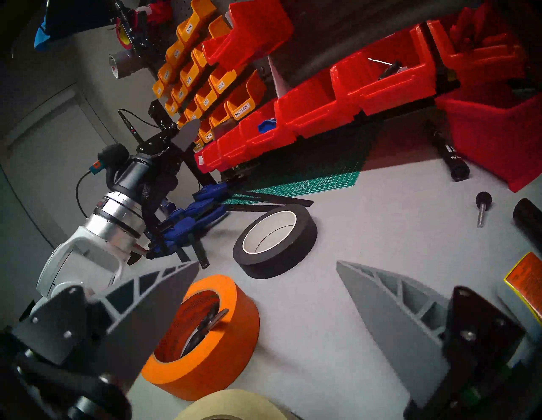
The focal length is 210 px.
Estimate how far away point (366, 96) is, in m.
0.212
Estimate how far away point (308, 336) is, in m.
0.148
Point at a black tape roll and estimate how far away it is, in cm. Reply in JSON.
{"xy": [266, 258], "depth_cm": 21.7}
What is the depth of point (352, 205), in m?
0.254
